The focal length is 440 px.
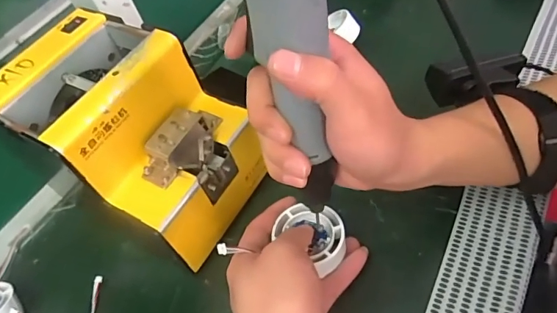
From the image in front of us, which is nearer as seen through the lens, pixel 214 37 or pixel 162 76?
pixel 162 76

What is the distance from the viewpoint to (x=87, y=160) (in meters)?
0.30

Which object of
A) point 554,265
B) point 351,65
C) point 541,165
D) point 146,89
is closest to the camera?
point 351,65

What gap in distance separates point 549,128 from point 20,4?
181.0 cm

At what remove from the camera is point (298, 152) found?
250 millimetres

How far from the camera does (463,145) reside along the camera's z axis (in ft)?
0.89

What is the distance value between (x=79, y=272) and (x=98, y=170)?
13.1 cm

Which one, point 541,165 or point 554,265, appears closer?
point 541,165

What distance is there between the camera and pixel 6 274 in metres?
0.41

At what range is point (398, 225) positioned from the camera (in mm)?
359

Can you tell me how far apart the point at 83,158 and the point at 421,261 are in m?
0.26

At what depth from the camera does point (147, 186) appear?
0.33m

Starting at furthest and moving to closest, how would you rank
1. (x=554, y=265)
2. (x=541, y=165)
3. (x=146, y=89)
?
(x=554, y=265) → (x=146, y=89) → (x=541, y=165)

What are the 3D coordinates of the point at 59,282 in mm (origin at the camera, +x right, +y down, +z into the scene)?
(-192, 110, 392)

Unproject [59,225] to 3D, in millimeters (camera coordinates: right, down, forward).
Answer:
(-212, 66, 428)

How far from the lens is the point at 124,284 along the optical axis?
0.38 m

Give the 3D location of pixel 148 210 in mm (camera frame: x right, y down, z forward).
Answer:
(-94, 39, 321)

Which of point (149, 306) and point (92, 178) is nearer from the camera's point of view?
point (92, 178)

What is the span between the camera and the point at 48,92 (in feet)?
1.15

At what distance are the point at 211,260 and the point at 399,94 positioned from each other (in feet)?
1.25

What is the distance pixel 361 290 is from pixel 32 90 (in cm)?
29.6

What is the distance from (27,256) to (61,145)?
0.608ft

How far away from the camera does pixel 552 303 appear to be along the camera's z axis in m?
0.51
